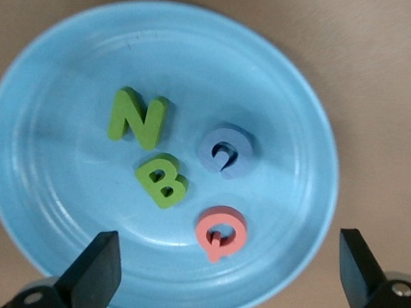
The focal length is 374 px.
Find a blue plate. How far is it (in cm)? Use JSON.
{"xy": [60, 158], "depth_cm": 22.6}
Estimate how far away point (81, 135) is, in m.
0.223
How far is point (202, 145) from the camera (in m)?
0.220
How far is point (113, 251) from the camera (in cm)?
14.3
